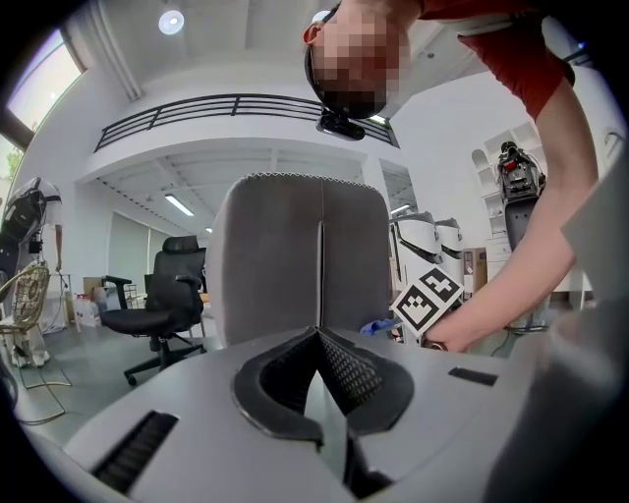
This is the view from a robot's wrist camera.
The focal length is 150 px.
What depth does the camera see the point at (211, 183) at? 2.616 m
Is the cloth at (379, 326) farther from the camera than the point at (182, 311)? no
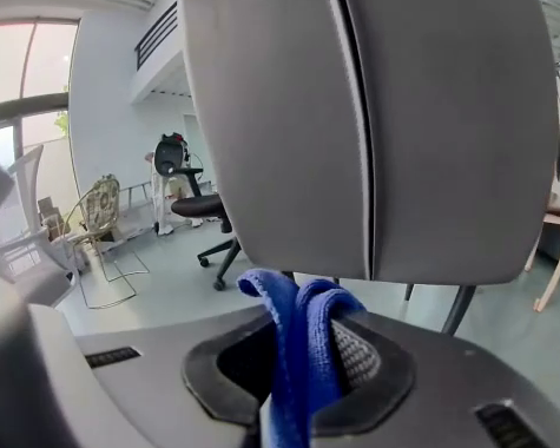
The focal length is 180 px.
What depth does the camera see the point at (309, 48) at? 0.094 m
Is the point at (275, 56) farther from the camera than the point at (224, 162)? no
